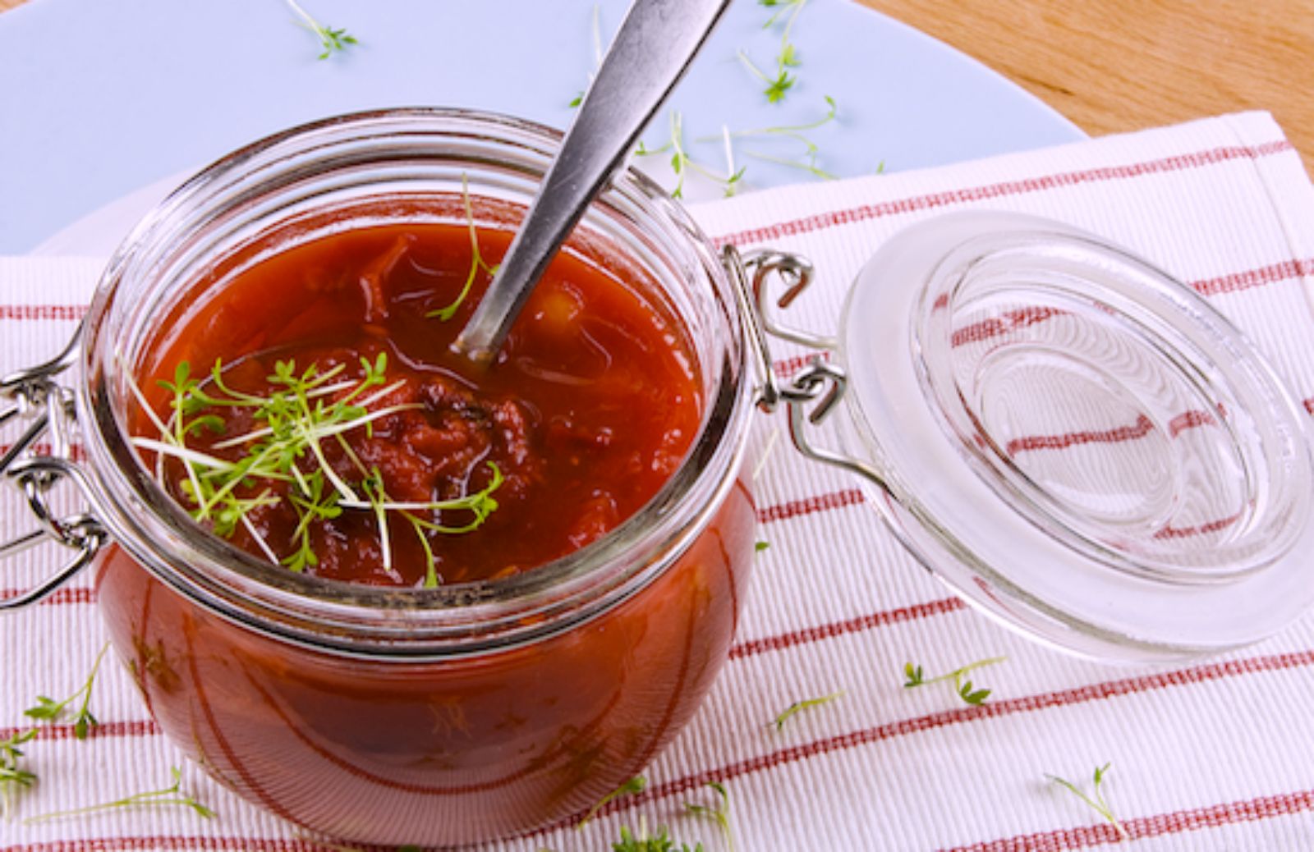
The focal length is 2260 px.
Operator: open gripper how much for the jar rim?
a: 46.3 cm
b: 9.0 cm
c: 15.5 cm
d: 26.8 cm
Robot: b
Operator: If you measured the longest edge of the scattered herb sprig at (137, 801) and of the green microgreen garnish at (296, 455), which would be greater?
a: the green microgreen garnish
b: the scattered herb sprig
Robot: a
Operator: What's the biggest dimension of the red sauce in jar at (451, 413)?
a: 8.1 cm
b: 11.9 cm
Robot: a
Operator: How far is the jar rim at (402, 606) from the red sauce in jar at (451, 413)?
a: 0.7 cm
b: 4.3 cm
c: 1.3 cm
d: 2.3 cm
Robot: b
